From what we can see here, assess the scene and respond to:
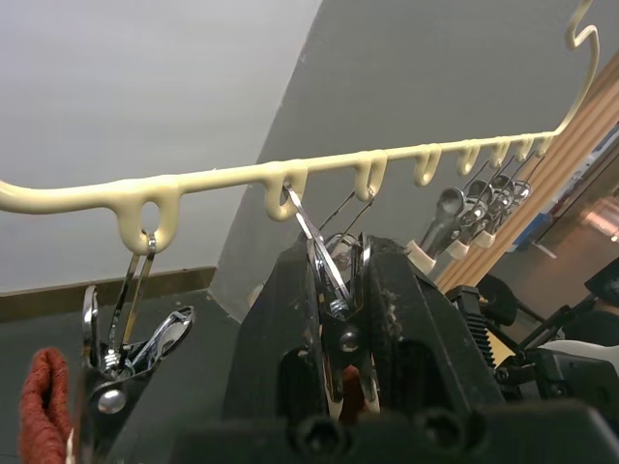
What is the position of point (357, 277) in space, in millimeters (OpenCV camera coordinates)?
(11, 12, 89)

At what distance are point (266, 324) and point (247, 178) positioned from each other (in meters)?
0.047

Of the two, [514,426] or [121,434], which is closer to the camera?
[514,426]

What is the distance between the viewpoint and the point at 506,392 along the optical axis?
7.01 inches

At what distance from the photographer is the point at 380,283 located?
0.251 feet

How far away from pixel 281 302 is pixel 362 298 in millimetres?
21

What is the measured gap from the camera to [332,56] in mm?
869

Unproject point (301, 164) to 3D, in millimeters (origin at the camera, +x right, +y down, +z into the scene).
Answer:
(-3, -19, 114)

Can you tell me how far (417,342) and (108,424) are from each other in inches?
2.70

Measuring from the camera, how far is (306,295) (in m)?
0.074

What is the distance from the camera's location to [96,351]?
0.098m

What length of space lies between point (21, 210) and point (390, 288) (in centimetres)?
8.0

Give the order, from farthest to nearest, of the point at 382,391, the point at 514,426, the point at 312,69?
1. the point at 312,69
2. the point at 382,391
3. the point at 514,426

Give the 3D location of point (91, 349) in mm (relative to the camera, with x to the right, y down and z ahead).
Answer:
(-58, 32, 99)

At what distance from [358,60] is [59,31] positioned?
1.881 feet

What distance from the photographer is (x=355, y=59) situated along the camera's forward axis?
83.8cm

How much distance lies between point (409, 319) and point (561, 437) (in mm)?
27

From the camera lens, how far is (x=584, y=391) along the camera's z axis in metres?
0.177

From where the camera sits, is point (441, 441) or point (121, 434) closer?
point (441, 441)

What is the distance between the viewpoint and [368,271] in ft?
0.280

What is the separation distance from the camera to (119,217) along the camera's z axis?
0.091 metres

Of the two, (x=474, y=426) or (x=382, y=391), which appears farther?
(x=382, y=391)

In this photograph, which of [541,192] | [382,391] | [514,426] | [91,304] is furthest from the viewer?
[541,192]
